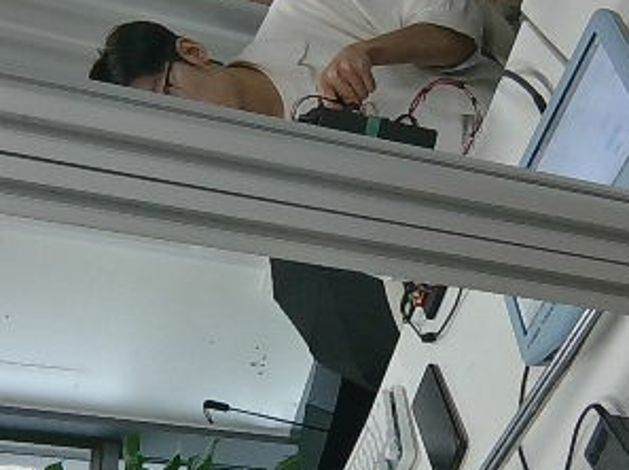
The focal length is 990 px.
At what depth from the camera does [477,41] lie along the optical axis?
1450 mm

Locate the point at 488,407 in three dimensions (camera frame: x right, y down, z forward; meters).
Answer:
(0.191, 0.190, 1.079)

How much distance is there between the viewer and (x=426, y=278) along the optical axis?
48.9 cm

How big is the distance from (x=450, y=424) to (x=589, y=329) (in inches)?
14.51

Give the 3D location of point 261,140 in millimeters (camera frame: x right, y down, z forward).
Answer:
(-24, -42, 445)

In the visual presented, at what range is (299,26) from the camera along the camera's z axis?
62.45 inches

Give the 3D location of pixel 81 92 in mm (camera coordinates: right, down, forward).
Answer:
(-100, -62, 429)

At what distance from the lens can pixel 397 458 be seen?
1.266 m

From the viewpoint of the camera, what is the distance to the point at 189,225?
0.457 m

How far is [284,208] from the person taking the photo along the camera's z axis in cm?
45.8

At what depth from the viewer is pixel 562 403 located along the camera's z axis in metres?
0.932

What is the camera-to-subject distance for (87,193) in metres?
0.449

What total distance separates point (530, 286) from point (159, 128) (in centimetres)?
20.3

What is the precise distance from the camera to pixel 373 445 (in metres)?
1.329

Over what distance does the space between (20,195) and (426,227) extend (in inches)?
7.38

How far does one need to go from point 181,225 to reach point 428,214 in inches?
4.61
